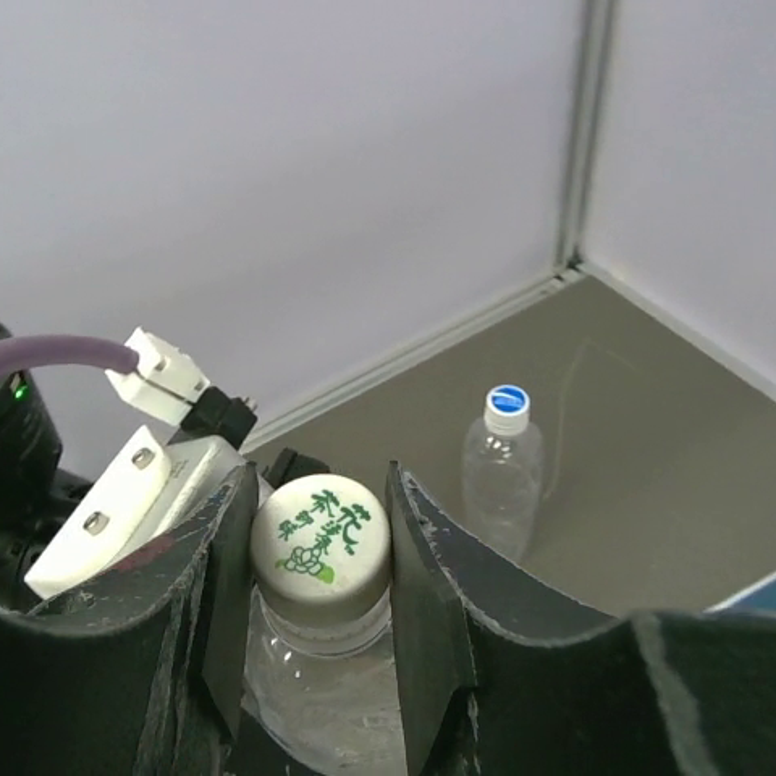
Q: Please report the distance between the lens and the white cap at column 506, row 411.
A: 452 mm from the camera.
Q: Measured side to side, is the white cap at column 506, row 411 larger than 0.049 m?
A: nope
